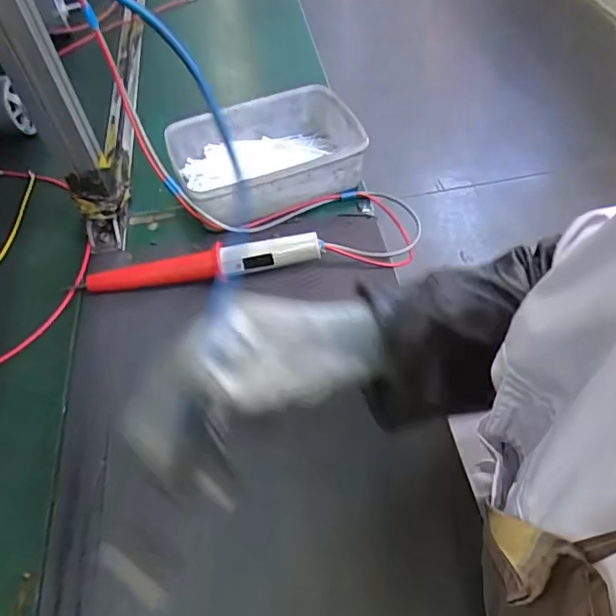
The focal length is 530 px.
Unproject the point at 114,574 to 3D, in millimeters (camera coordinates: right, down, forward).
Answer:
(-149, 205, 404)

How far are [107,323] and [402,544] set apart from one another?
351mm

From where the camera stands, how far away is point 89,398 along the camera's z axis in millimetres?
497

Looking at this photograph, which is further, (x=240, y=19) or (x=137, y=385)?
(x=240, y=19)

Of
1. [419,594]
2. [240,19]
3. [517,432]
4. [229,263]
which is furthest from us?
[240,19]

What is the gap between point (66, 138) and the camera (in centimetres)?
54.1

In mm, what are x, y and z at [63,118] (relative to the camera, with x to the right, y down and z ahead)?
(-245, -190, 526)

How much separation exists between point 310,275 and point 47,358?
0.923ft

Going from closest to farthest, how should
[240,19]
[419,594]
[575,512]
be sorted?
1. [575,512]
2. [419,594]
3. [240,19]

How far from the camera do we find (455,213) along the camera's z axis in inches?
65.48

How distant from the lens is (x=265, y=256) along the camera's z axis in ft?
1.811

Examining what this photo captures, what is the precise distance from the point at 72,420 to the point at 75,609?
159 millimetres

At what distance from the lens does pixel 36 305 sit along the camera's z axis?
0.549 metres

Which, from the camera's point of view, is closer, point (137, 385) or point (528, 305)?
point (528, 305)

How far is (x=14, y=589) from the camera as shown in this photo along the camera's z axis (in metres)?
0.402

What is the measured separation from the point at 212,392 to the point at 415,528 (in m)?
0.248

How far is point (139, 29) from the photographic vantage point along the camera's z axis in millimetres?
957

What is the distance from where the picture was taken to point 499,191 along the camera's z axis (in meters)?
1.733

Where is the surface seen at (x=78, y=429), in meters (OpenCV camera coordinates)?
(-0.209, 0.111, 0.480)

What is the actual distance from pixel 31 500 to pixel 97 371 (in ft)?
0.409

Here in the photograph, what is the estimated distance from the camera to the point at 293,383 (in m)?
0.281

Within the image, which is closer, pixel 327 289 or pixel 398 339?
pixel 398 339

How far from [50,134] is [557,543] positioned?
21.97 inches
